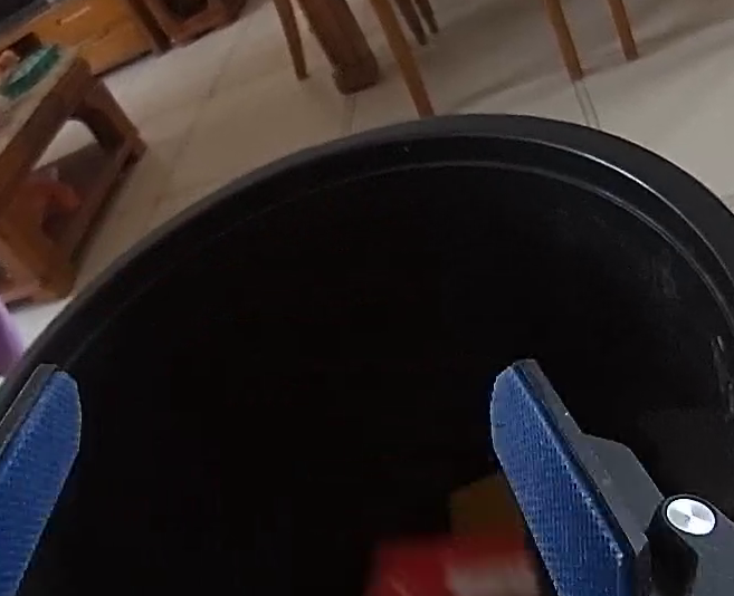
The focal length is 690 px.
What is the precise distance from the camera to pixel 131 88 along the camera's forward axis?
2.928m

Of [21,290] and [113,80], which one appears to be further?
[113,80]

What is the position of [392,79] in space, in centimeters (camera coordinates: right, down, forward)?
(8.2, -62.6, 193.7)

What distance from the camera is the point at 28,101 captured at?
6.164 ft

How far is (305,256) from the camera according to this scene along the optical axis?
0.280 metres

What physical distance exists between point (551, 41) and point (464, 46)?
0.280 metres

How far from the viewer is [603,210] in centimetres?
21.4

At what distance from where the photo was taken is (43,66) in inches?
77.54

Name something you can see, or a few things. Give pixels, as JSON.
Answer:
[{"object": "blurred red packet", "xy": [453, 579]}]

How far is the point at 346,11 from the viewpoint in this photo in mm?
1871

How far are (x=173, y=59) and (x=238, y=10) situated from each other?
0.412 m

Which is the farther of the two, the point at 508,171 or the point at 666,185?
the point at 508,171

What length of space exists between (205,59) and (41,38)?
3.505 ft

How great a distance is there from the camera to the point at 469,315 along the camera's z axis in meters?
0.276

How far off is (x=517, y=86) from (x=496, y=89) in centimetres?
6.2

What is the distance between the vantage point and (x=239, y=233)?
0.277 metres

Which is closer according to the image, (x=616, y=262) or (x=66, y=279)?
(x=616, y=262)

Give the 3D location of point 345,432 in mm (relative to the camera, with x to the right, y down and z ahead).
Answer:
(-9, 62, 317)
